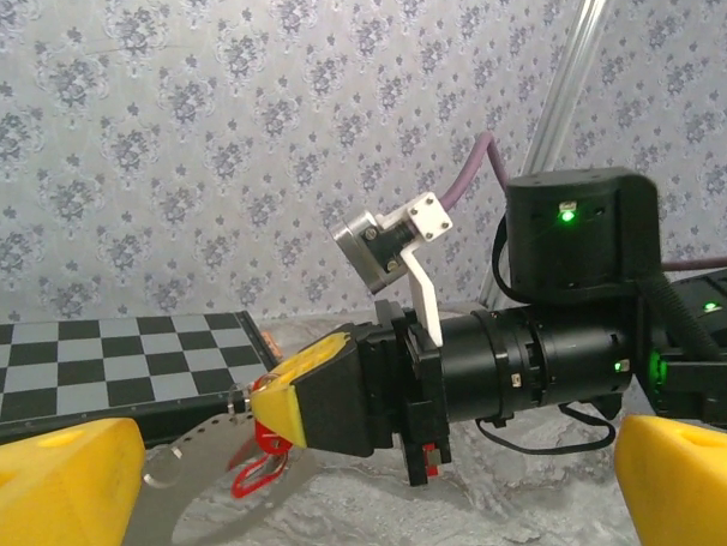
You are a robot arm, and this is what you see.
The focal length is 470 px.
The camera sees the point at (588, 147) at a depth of 86 cm.
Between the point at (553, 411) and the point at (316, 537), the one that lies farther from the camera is the point at (553, 411).
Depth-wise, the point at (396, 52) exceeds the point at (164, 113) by 13 cm.
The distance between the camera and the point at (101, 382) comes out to 46 cm.
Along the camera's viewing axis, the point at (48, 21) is 47 cm out.
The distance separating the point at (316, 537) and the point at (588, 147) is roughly 79 cm.
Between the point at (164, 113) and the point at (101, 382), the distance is 31 cm.
